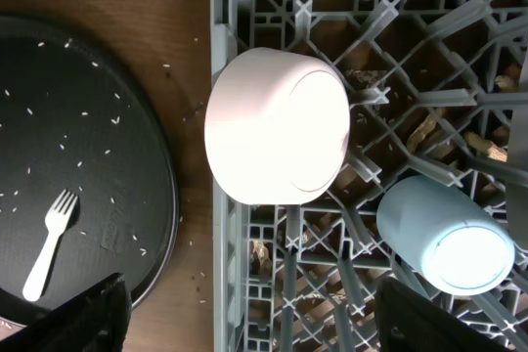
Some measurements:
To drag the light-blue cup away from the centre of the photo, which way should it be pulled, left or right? Right.
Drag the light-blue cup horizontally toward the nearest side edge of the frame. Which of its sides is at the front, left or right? Right.
